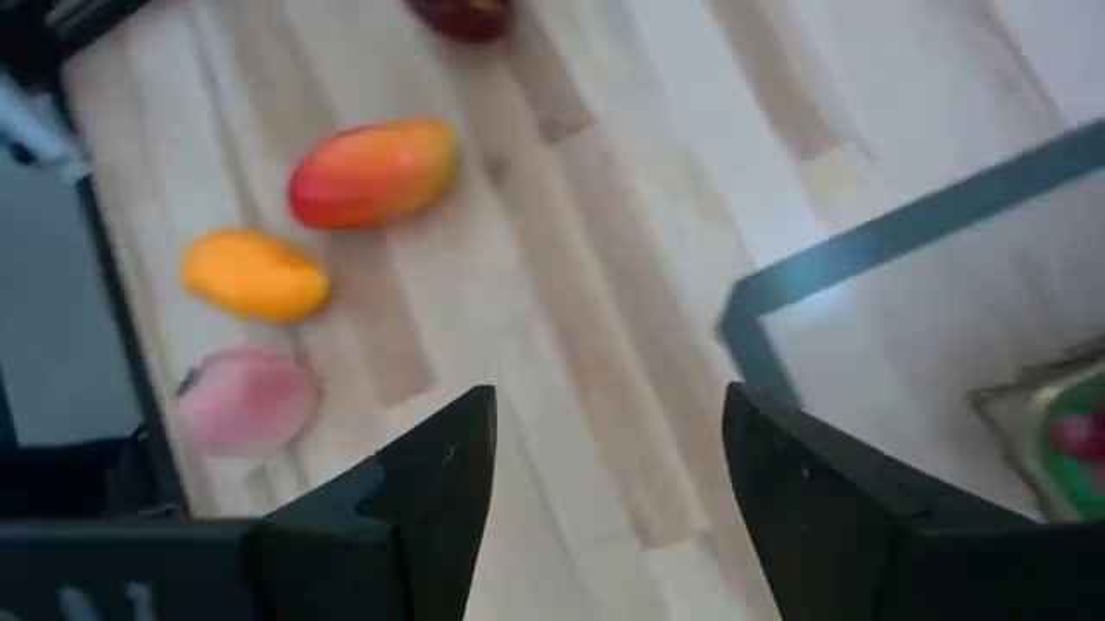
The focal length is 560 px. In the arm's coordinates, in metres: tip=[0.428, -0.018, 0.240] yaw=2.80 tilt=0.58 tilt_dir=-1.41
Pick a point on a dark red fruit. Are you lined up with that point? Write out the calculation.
Dark red fruit: at (480, 25)
Where the gripper would land: (688, 396)
Gap right in the image ≈ -0.120 m
Gap up in the image ≈ 0.237 m
Image right, in the arm's axes = (cos(yaw), sin(yaw)) = (cos(2.80), sin(2.80)) = (-0.942, 0.335)
Image up, in the arm's axes = (-sin(yaw), cos(yaw)) = (-0.335, -0.942)
Move = gap right × image right + gap up × image up = -0.120 × (-0.942, 0.335) + 0.237 × (-0.335, -0.942) = (0.034, -0.263) m
New position = tip + move = (0.428, -0.018) + (0.034, -0.263) = (0.462, -0.281) m
Distance to move = √(0.034² + (-0.263)²) = 0.265 m
Lined up (within 0.02 m)? 0.265 ≥ 0.02, so no
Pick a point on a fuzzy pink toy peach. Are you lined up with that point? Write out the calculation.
Fuzzy pink toy peach: at (247, 390)
Where the gripper would land: (688, 396)
Gap right in the image ≈ -0.269 m
Gap up in the image ≈ 0.002 m
Image right, in the arm's axes = (cos(yaw), sin(yaw)) = (cos(2.80), sin(2.80)) = (-0.942, 0.335)
Image up, in the arm's axes = (-sin(yaw), cos(yaw)) = (-0.335, -0.942)
Move = gap right × image right + gap up × image up = -0.269 × (-0.942, 0.335) + 0.002 × (-0.335, -0.942) = (0.253, -0.092) m
New position = tip + move = (0.428, -0.018) + (0.253, -0.092) = (0.681, -0.110) m
Distance to move = √(0.253² + (-0.092)²) = 0.269 m
Lined up (within 0.02 m)? 0.269 ≥ 0.02, so no
